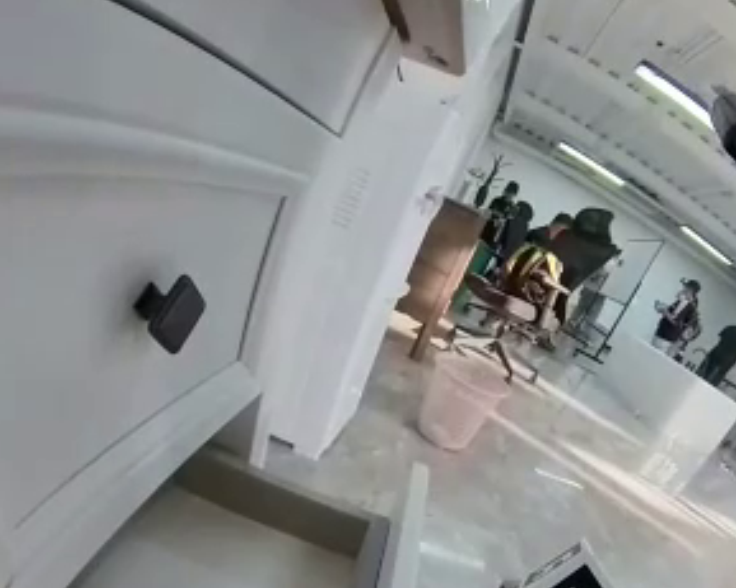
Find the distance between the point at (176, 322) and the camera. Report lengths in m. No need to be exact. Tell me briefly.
Estimated at 0.2 metres.
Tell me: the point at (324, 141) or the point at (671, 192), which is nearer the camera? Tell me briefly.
I'd say the point at (324, 141).
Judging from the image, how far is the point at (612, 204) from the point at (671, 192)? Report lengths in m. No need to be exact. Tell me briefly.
Best guess: 0.9 metres.
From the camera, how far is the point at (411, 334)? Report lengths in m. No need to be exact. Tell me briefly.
Around 2.3 metres.
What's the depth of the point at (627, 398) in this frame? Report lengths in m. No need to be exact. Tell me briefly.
Roughly 3.1 metres.
